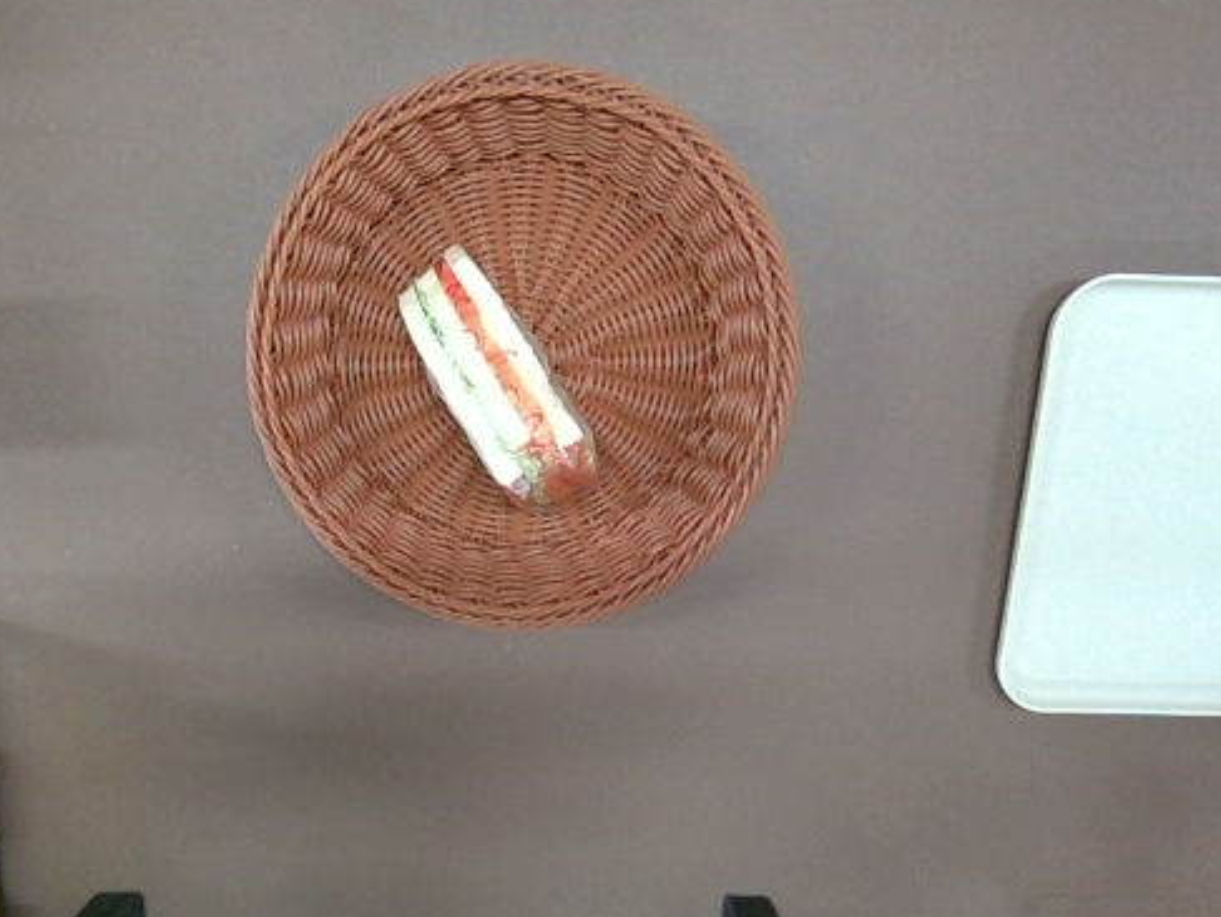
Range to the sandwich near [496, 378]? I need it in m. 0.480 metres from the camera.
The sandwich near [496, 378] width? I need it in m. About 0.052 metres.
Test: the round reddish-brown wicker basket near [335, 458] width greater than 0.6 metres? no
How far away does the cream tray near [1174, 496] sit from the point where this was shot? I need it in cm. The camera is 58.8 centimetres from the cream tray near [1174, 496].
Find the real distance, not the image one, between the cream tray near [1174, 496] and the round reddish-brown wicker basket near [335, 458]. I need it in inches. Looks like 19.9 inches.
